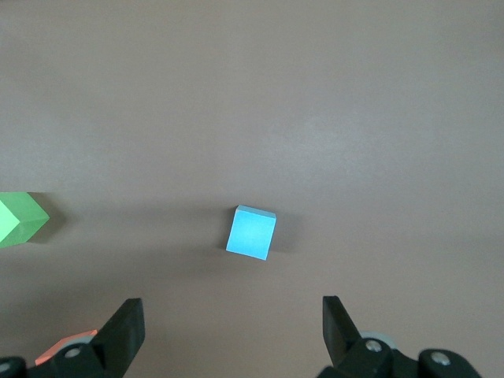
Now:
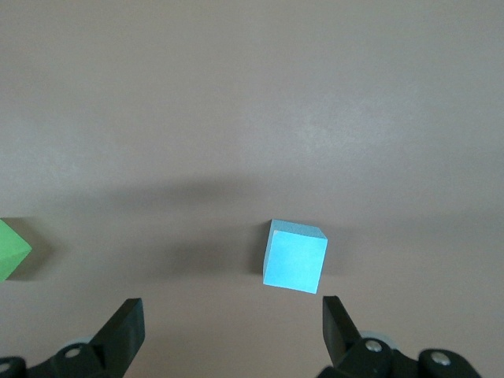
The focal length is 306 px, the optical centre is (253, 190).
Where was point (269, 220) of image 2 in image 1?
[236, 206]
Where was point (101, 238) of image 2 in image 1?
[104, 212]
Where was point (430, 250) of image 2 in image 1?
[362, 236]
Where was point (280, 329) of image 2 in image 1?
[241, 294]
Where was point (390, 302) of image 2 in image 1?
[330, 277]
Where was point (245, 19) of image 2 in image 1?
[227, 51]
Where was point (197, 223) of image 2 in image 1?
[181, 204]
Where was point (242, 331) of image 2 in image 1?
[211, 294]
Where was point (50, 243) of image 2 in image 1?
[64, 214]
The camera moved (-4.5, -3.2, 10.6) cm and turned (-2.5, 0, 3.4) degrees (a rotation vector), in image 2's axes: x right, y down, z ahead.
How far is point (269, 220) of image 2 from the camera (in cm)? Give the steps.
In image 1: (236, 206)
Lens distortion: small
Corrected for the turn = (236, 206) rotated by (2.5, 0, -3.4) degrees = (237, 194)
Parallax in x = 237 - 269 = -32 px
Pixels from centre = 237 - 253 = -16 px
Depth = (focal length * move right - pixels from centre * move ahead) / parallax = (306 * (-4.5) - (-16) * 10.6) / (-32) = (-1377 - (-169.6)) / (-32) = -1207.4 / (-32) = 37.7 cm
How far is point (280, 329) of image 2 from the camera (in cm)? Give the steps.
In image 1: (241, 294)
Lens distortion: small
Corrected for the turn = (241, 294) rotated by (2.5, 0, -3.4) degrees = (247, 280)
Parallax in y = 280 - 329 = -49 px
Pixels from centre = 280 - 190 = 90 px
Depth = (focal length * move down - pixels from centre * move ahead) / parallax = (306 * (-3.2) - 90 * 10.6) / (-49) = (-979.2 - 954) / (-49) = -1933.2 / (-49) = 39.5 cm
